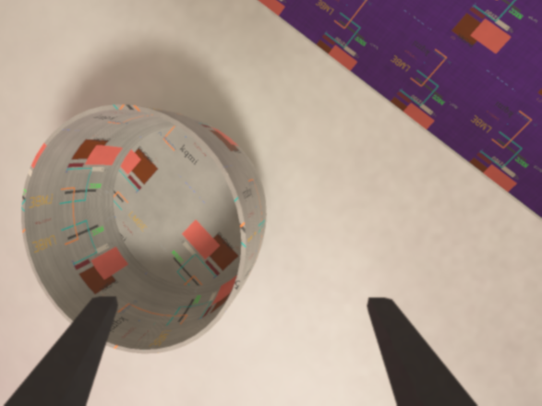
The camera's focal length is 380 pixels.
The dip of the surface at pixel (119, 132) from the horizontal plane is 83°.
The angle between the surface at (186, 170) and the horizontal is 0°.
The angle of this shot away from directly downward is 16°.
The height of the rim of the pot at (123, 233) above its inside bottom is 101 mm.
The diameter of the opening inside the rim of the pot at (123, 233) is 175 mm.
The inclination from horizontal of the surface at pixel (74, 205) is 86°.
